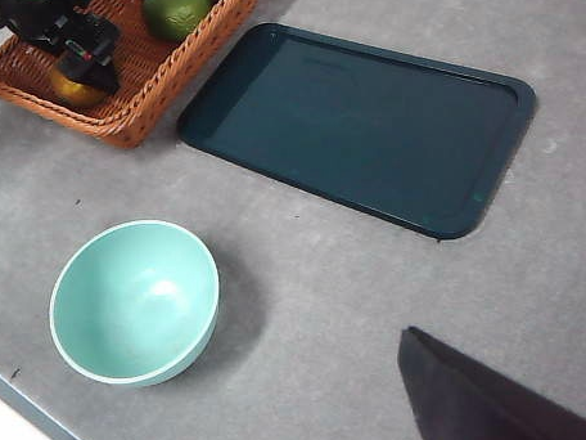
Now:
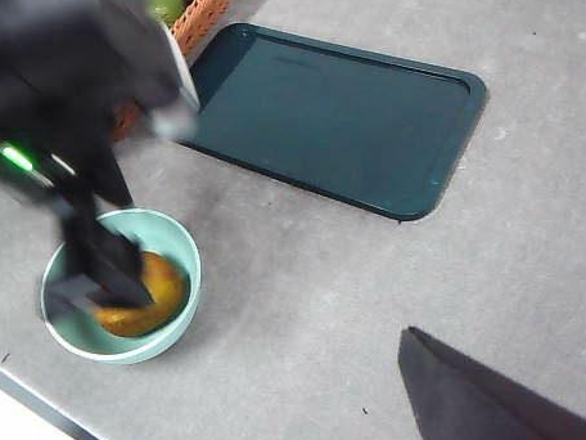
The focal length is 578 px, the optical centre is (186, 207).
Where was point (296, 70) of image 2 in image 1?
[327, 73]
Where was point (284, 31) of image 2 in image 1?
[316, 32]
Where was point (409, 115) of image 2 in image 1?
[450, 123]
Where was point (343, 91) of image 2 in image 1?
[378, 97]
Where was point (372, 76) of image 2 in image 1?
[409, 81]
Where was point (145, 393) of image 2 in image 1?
[159, 418]
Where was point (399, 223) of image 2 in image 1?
[438, 241]
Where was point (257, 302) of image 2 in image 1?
[281, 324]
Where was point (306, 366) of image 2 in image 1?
[333, 396]
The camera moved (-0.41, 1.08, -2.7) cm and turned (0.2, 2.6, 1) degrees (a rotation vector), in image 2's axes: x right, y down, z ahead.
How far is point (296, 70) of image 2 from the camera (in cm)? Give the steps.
Match in image 1: (327, 73)
Lens distortion: small
With the camera's turn undone = (327, 73) rotated by (-0.2, -2.6, -1) degrees = (297, 74)
Disparity in y = 74 - 70 = 4 px, too small to triangulate
Depth ≈ 56.4 cm
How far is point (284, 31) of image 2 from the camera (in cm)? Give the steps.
Match in image 1: (316, 32)
Lens distortion: small
With the camera's turn undone = (316, 32) rotated by (-0.2, -2.6, -1) degrees = (286, 34)
Disparity in y = 34 - 31 = 3 px, too small to triangulate
Depth ≈ 60.2 cm
